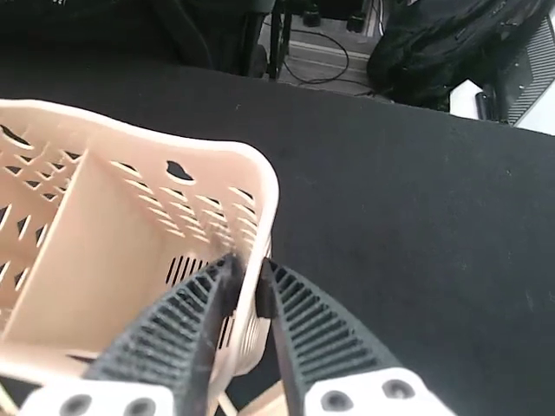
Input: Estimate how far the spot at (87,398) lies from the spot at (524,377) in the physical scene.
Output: I'd say 26.0 cm.
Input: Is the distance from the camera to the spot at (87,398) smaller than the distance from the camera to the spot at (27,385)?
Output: yep
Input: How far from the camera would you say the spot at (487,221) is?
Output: 28.2 cm, roughly.
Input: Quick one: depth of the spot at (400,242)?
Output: 27.4 cm.
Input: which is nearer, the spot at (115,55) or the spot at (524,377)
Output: The spot at (524,377) is the nearer one.
